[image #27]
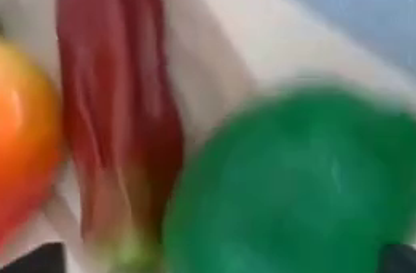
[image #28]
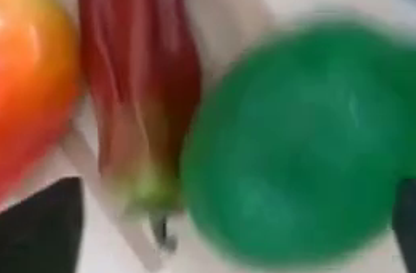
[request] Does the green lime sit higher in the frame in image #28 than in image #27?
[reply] yes
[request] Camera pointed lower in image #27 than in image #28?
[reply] no
